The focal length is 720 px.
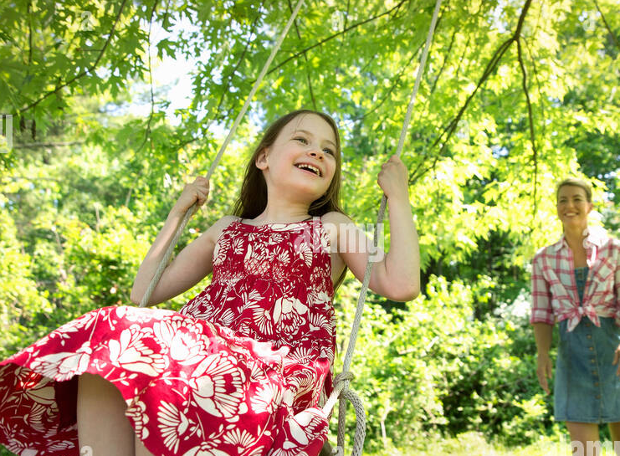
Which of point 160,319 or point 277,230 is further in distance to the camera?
point 277,230

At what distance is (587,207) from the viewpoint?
3.49 metres

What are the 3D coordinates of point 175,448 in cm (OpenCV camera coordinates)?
(-29, 48, 153)

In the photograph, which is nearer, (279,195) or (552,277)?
(279,195)

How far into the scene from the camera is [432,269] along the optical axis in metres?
15.6

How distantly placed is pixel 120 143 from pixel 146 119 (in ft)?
0.78

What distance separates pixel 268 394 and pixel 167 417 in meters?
0.25

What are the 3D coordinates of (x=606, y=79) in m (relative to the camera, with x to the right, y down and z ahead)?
(2.12, -1.06, 5.14)

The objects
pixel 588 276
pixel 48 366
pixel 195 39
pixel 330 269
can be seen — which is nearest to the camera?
pixel 48 366

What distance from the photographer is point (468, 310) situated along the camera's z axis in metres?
7.16

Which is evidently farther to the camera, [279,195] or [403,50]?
[403,50]

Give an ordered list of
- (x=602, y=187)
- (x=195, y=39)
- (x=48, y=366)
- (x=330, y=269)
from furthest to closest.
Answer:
1. (x=602, y=187)
2. (x=195, y=39)
3. (x=330, y=269)
4. (x=48, y=366)

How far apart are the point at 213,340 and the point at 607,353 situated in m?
2.29

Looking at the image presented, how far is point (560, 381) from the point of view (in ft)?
11.0

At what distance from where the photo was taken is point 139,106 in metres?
20.6

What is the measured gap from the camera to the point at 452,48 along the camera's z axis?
438 cm

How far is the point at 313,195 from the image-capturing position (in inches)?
100

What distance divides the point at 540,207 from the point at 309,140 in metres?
2.51

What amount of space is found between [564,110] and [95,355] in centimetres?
410

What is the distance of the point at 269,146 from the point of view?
9.00 feet

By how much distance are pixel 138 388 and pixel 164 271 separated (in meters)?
0.98

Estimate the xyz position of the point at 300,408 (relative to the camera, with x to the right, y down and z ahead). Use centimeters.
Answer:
(-2, 48, 188)

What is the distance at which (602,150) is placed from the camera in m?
13.6
